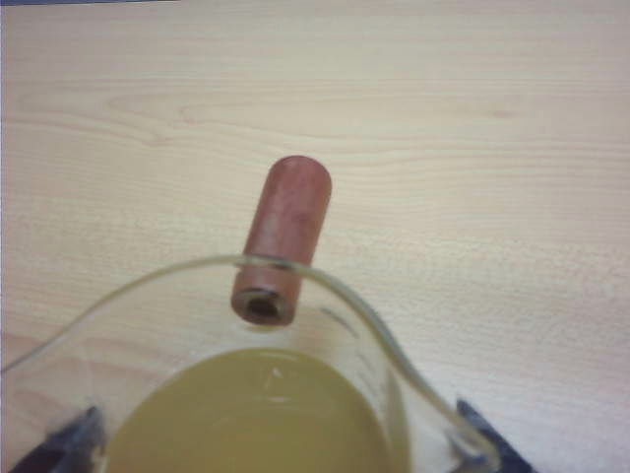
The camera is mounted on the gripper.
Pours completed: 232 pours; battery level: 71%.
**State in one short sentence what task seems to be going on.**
A gripper seems to be holding a clear container of yellowish liquid, perhaps to move or pour it.

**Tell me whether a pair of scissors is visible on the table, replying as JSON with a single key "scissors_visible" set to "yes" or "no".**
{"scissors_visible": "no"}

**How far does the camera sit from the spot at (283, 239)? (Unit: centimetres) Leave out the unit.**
10.6

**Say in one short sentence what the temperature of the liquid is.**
I can't tell the liquid's temperature from the photo.

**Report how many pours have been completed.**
232 pours

